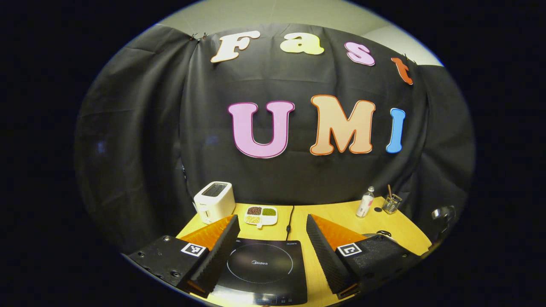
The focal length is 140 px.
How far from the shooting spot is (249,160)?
654mm

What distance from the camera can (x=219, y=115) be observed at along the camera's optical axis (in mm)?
622

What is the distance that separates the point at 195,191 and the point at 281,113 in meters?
0.717

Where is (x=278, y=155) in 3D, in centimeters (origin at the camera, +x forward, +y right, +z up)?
(63.0, 2.6, 0.1)

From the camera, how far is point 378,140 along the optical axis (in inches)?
21.55

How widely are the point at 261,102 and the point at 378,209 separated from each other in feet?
2.892

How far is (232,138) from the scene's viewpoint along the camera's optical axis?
2.099 ft

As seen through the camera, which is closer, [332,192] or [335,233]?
[335,233]

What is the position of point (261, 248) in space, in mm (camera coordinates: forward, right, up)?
(349, -37, -343)

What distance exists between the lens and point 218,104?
0.611 m

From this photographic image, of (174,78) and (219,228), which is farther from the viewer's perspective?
(174,78)

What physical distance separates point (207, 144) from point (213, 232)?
651 mm

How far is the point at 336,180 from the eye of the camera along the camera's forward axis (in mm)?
629

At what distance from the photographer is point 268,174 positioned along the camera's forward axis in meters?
0.659

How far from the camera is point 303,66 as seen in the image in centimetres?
51.9

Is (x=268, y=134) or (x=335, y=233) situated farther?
(x=268, y=134)

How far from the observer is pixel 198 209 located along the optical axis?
478mm

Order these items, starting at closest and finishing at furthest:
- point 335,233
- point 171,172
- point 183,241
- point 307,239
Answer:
point 183,241, point 335,233, point 307,239, point 171,172

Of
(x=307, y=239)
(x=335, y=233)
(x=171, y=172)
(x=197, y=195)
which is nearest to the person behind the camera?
(x=335, y=233)

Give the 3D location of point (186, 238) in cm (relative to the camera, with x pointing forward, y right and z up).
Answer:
(7.7, -7.3, -7.9)

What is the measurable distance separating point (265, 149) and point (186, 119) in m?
0.503

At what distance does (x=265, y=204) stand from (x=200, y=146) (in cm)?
50.7

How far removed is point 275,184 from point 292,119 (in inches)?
14.49
